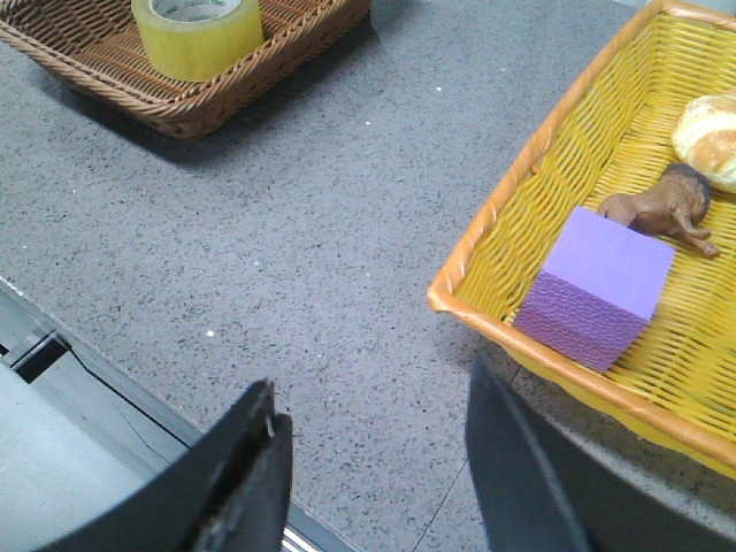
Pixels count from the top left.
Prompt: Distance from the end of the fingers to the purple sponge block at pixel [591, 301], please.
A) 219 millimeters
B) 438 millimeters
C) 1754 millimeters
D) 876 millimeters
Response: A

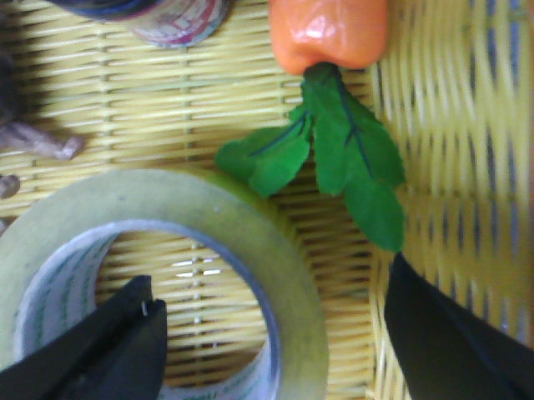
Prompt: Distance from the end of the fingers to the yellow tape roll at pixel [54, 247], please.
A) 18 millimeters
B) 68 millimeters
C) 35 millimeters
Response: B

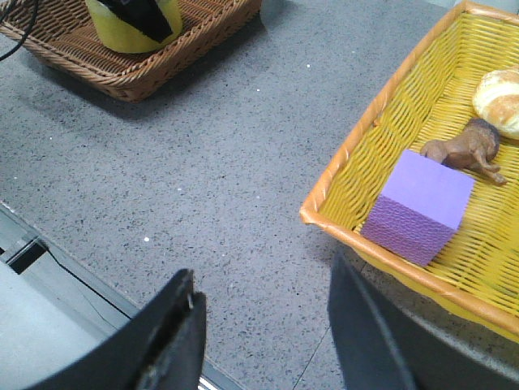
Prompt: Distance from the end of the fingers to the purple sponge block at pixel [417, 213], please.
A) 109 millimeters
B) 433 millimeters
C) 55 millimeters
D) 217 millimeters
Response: D

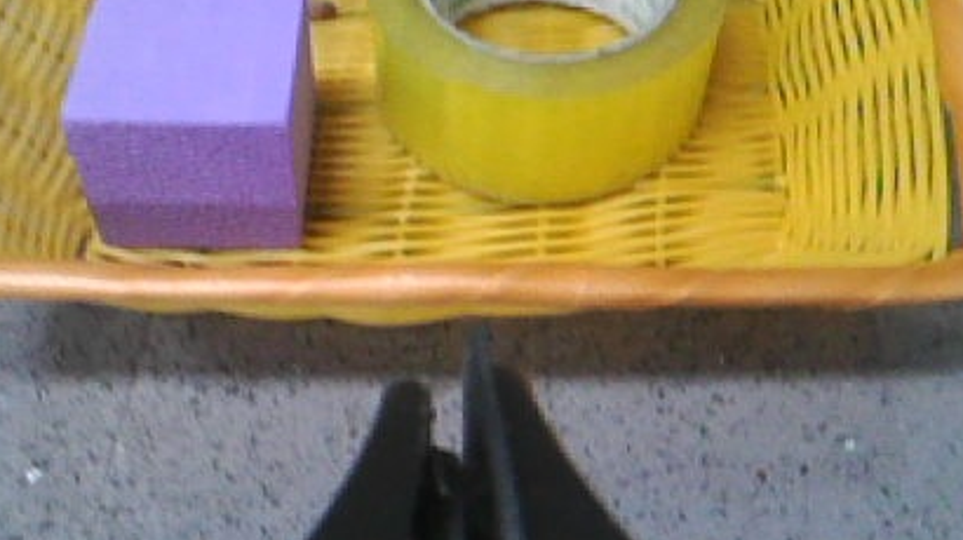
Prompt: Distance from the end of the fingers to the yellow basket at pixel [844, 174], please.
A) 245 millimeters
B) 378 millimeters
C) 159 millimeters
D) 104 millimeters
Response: A

